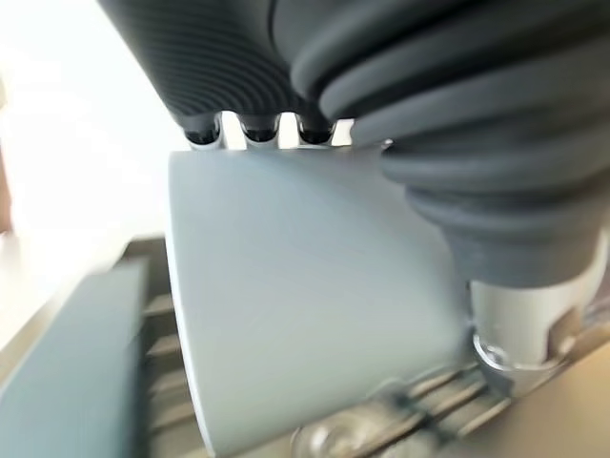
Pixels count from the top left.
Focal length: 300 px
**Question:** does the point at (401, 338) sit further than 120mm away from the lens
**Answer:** nope

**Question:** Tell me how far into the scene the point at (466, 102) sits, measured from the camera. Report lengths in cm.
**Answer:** Estimated at 4.9cm.

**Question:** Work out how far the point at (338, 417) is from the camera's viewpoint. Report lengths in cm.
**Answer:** Its depth is about 13.2cm.

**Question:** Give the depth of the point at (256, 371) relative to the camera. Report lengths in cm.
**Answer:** 7.4cm, roughly.

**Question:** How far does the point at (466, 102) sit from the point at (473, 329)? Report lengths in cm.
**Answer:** Somewhere around 6.9cm.

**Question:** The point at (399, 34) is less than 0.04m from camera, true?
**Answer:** nope

